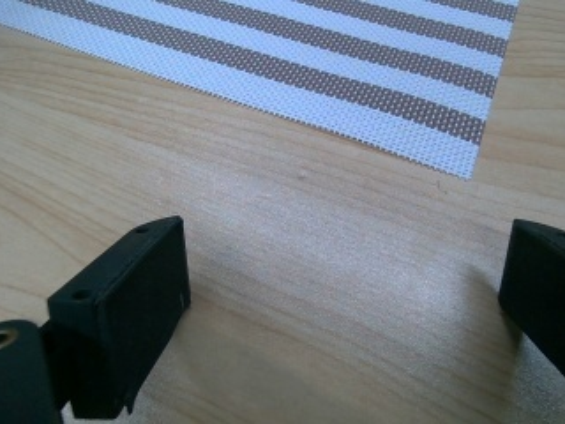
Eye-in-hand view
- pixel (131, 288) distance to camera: 2.6 inches.
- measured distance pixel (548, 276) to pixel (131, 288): 3.0 inches.
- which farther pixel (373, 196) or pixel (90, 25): Pixel (90, 25).
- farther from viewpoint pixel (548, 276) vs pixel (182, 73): Pixel (182, 73).
